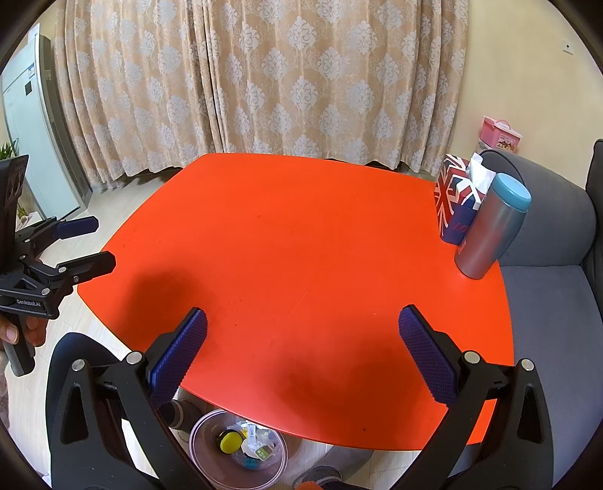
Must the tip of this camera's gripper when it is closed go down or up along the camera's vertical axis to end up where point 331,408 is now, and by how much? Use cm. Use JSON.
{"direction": "down", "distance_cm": 12.9}

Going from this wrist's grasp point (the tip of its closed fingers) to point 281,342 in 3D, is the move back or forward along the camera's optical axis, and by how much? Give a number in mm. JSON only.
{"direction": "forward", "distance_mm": 116}

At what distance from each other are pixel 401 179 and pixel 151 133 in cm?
145.7

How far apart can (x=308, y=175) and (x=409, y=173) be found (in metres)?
1.011

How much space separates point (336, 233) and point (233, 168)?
324mm

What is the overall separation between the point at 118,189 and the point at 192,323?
2.150 m

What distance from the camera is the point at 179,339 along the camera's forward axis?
0.080m

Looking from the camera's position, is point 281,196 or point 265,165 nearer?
point 281,196

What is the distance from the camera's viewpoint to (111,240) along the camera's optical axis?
1.203ft

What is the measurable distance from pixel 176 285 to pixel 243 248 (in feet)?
0.384

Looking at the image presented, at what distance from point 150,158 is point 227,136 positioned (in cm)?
62.4

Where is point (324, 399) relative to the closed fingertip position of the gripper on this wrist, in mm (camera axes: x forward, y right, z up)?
(69, 23, -122)

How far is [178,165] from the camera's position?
4.279 ft

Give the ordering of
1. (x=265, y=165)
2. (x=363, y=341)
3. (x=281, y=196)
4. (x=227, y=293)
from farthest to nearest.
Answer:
1. (x=265, y=165)
2. (x=281, y=196)
3. (x=227, y=293)
4. (x=363, y=341)

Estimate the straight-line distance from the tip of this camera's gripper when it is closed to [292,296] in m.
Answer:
0.162

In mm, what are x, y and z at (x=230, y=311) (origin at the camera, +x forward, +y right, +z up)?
(272, -89, -84)

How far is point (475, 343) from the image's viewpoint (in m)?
0.219

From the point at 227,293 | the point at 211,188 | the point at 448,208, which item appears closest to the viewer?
the point at 227,293

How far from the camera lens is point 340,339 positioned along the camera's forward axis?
24.5cm

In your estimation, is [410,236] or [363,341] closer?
[363,341]

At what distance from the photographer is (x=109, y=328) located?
24.0 centimetres

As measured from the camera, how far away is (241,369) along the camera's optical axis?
0.221 m

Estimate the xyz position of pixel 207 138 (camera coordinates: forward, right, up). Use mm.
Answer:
(1148, -536, 601)

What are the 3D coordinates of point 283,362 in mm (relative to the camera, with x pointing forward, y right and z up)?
(229, -19, -128)

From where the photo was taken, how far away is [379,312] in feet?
0.876

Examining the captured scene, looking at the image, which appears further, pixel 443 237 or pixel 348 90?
pixel 348 90

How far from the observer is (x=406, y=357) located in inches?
8.76
